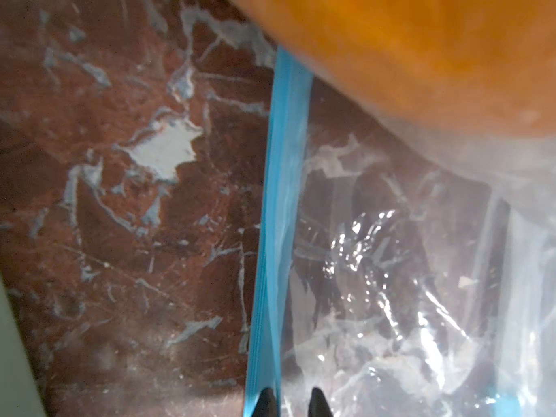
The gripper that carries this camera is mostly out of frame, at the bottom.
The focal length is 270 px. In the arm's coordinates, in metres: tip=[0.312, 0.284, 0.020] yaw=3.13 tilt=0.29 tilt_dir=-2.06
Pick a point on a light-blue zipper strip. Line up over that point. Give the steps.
Light-blue zipper strip: pixel (291, 88)
Where the gripper would land: (287, 377)
Offset right in the image ≈ 0.000 m
Offset up in the image ≈ 0.096 m
Image right, in the arm's axes = (cos(yaw), sin(yaw)) = (cos(3.13), sin(3.13)) = (-1.000, 0.012)
Image up, in the arm's axes = (-sin(yaw), cos(yaw)) = (-0.012, -1.000)
Move = offset right * image right + offset up * image up = 0.000 * (-1.000, 0.012) + 0.096 * (-0.012, -1.000) = (-0.001, -0.096) m
Target = tip + move = (0.312, 0.284) + (-0.001, -0.096) = (0.311, 0.188) m
Length of the move = sqrt((-0.001)^2 + (-0.096)^2) = 0.096 m
Lined up to begin with (within 0.02 m)? 0.096 >= 0.02, so no
